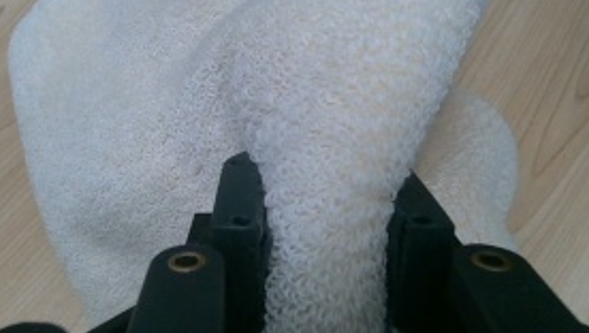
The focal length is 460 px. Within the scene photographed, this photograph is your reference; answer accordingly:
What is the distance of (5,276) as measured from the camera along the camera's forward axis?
198 millimetres

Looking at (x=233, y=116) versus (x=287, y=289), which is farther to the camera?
(x=233, y=116)

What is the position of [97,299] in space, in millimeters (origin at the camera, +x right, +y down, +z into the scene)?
(-75, 50, 170)

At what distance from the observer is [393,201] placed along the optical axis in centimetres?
9.0

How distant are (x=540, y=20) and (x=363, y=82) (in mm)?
209

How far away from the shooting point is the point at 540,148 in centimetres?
23.2

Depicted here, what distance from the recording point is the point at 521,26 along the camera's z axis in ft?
0.830

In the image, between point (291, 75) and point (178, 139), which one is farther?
point (178, 139)

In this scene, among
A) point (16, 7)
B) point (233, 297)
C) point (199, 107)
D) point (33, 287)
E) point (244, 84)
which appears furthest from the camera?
point (16, 7)

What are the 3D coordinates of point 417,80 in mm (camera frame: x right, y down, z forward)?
(24, -17, 94)

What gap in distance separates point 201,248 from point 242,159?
1.48 inches

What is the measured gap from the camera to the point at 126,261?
0.160 meters

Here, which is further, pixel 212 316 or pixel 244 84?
pixel 244 84

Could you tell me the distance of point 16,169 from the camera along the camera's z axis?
0.213 m

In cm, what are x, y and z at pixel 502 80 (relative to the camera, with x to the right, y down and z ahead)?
(10.5, -4.4, 24.2)

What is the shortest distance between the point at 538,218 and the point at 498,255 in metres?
0.166

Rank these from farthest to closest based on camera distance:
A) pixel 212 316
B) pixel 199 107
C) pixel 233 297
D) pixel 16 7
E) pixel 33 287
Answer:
pixel 16 7
pixel 33 287
pixel 199 107
pixel 233 297
pixel 212 316

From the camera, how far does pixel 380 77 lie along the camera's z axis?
0.305ft

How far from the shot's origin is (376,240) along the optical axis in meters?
0.087

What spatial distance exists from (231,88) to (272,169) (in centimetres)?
3.2

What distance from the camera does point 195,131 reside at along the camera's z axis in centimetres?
13.4
